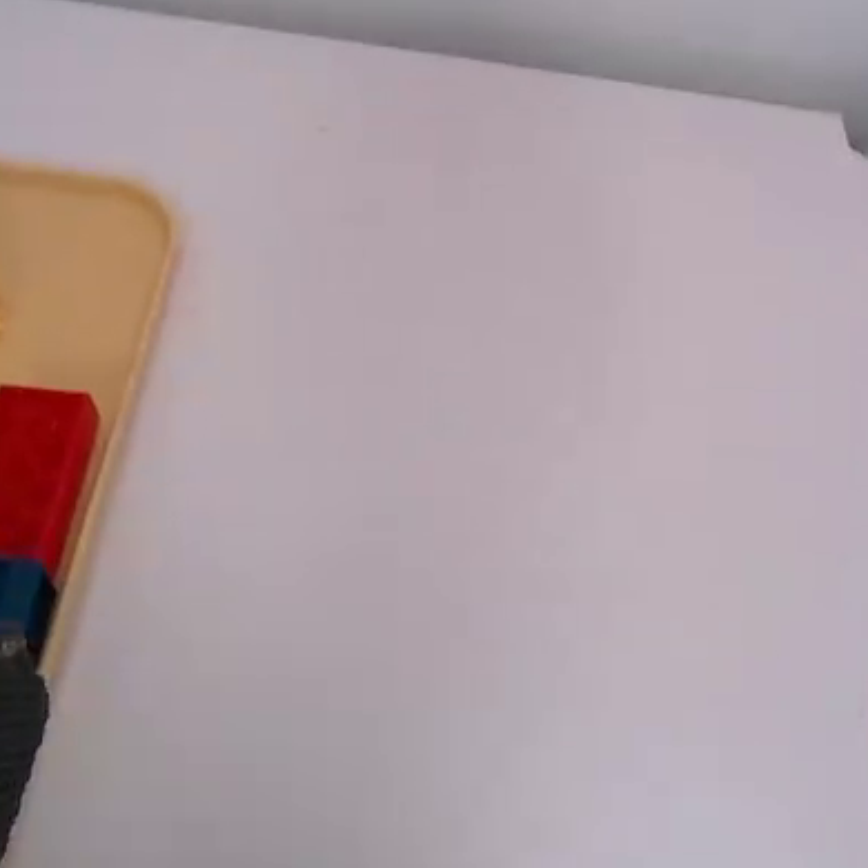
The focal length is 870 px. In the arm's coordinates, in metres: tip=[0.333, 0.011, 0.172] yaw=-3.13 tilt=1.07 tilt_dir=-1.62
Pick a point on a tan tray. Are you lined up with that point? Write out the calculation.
Tan tray: pixel (74, 248)
Spot straight below the gripper: (379, 863)
Offset right in the picture ≈ -0.138 m
Offset up in the picture ≈ 0.222 m
Picture right, in the arm's axes = (cos(yaw), sin(yaw)) = (cos(-3.13), sin(-3.13)) = (-1.000, -0.012)
Picture up, in the arm's axes = (-sin(yaw), cos(yaw)) = (0.012, -1.000)
Move = offset right * picture right + offset up * picture up = -0.138 * (-1.000, -0.012) + 0.222 * (0.012, -1.000) = (0.141, -0.220) m
Target = tip + move = (0.333, 0.011) + (0.141, -0.220) = (0.474, -0.209) m
Length of the move = sqrt(0.141^2 + (-0.220)^2) = 0.261 m
Lined up (within 0.02 m)? 0.261 >= 0.02, so no
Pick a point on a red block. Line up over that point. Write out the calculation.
Red block: pixel (25, 475)
Spot straight below the gripper: (379, 863)
Offset right in the picture ≈ -0.124 m
Offset up in the picture ≈ 0.108 m
Picture right, in the arm's axes = (cos(yaw), sin(yaw)) = (cos(-3.13), sin(-3.13)) = (-1.000, -0.012)
Picture up, in the arm's axes = (-sin(yaw), cos(yaw)) = (0.012, -1.000)
Move = offset right * picture right + offset up * picture up = -0.124 * (-1.000, -0.012) + 0.108 * (0.012, -1.000) = (0.125, -0.107) m
Target = tip + move = (0.333, 0.011) + (0.125, -0.107) = (0.458, -0.096) m
Length of the move = sqrt(0.125^2 + (-0.107)^2) = 0.165 m
Lined up before the move (within 0.02 m)? 0.165 >= 0.02, so no
